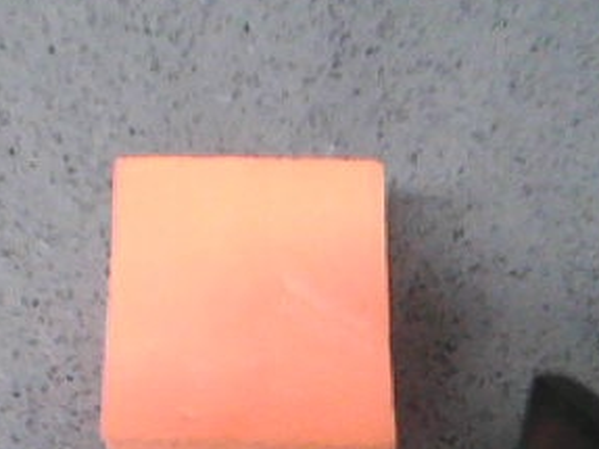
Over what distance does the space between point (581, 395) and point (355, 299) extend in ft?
0.342

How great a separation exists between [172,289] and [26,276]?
7.8 centimetres

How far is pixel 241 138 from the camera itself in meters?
0.296

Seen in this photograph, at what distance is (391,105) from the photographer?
0.304m

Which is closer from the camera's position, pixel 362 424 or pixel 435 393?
pixel 362 424

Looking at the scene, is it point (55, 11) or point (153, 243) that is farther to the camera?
point (55, 11)

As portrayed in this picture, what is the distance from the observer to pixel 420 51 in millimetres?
312

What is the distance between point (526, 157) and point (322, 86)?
61mm

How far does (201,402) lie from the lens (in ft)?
0.671

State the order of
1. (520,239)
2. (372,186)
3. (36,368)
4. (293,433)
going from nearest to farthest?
(293,433), (372,186), (36,368), (520,239)

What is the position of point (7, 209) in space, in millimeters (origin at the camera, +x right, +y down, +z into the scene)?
(-82, -4, 282)

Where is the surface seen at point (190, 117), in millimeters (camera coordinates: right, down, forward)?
(-32, -31, 298)

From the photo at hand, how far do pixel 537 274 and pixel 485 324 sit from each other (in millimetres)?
21

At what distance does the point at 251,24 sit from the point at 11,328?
11.7 centimetres

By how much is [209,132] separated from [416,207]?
0.204 feet

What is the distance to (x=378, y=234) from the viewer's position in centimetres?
22.1

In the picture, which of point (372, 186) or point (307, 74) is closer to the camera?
point (372, 186)

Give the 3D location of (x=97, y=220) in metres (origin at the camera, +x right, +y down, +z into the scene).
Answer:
(-0.056, -0.001, 0.283)

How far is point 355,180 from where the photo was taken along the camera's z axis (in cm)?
22.6

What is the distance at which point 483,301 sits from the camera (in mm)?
282

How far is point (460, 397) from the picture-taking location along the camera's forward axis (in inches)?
10.68

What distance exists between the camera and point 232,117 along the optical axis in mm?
299

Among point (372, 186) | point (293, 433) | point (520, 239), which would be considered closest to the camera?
point (293, 433)
